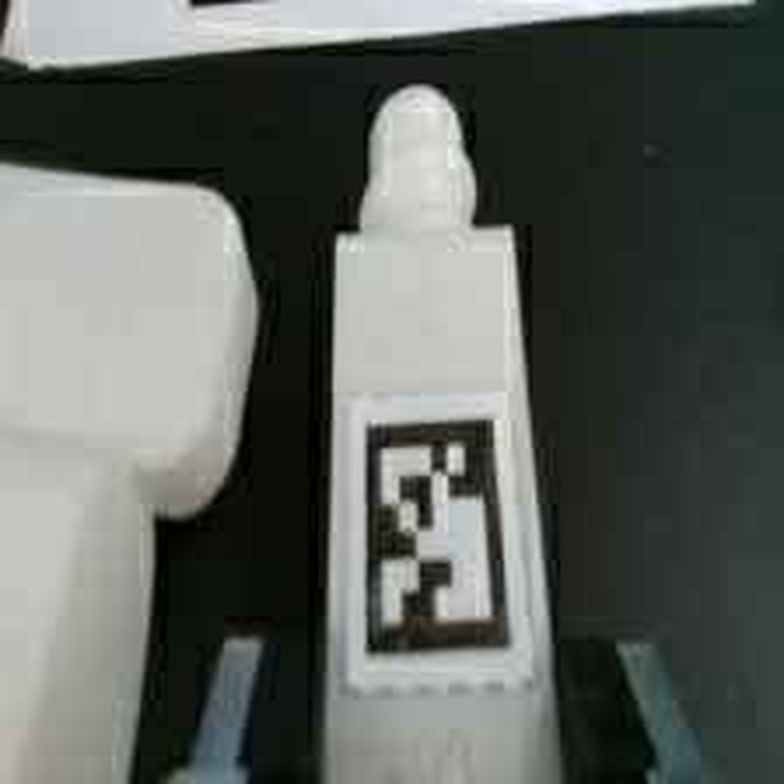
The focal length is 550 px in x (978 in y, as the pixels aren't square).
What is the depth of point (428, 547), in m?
0.071
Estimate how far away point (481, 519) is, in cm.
7.2
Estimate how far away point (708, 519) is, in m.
0.110
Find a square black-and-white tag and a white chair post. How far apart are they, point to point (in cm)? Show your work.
Square black-and-white tag: pixel (435, 526), depth ≈ 7.2 cm
White chair post: pixel (428, 351), depth ≈ 8.0 cm
Offset across the image ≈ 1.3 cm
Depth offset = 8.0 - 7.2 = 0.8 cm
Total distance = √(offset across the image² + depth offset²) = √(1.3² + 0.8²) = 1.5 cm
